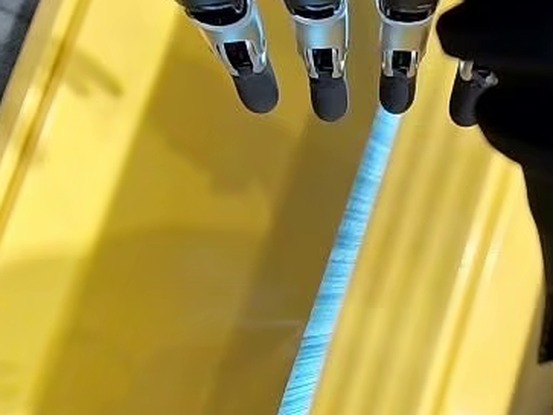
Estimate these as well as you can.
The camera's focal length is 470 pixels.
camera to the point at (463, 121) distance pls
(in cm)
Approximately 13.2 cm.
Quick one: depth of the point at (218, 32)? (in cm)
About 12.9 cm from the camera.
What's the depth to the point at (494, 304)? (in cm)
Looks like 14.1 cm.
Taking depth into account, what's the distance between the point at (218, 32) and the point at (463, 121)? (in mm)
72 mm or so.
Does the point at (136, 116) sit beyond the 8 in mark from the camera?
yes
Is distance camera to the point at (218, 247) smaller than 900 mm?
yes
